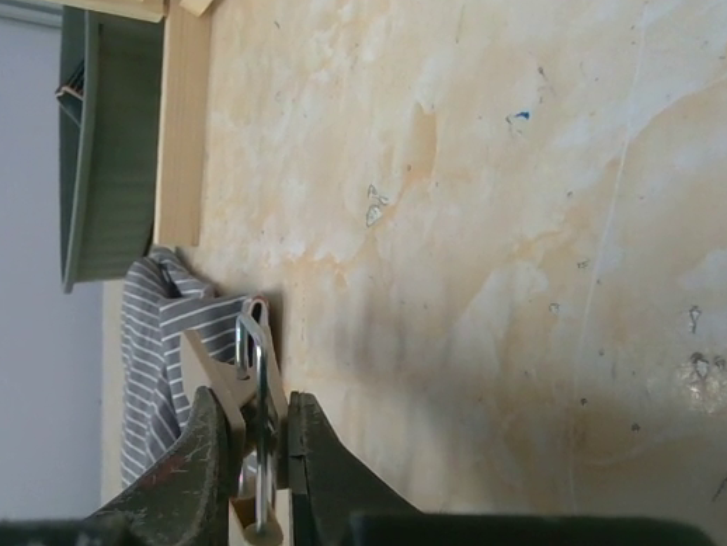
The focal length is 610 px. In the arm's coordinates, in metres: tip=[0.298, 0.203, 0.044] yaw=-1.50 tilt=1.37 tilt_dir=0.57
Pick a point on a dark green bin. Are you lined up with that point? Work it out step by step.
Dark green bin: pixel (105, 143)
Spot straight below the gripper: (398, 405)
Gap right in the picture ≈ -0.229 m
Gap up in the picture ≈ 0.166 m
Picture right, in the arm's axes = (cos(yaw), sin(yaw)) = (cos(-1.50), sin(-1.50)) = (0.071, -0.997)
Picture up, in the arm's axes = (-sin(yaw), cos(yaw)) = (0.997, 0.071)
Move = gap right × picture right + gap up × picture up = -0.229 × (0.071, -0.997) + 0.166 × (0.997, 0.071) = (0.149, 0.240) m
Target = tip + move = (0.298, 0.203) + (0.149, 0.240) = (0.447, 0.443) m
Length of the move = √(0.149² + 0.240²) = 0.282 m
Lined up (within 0.02 m)? 0.282 ≥ 0.02, so no
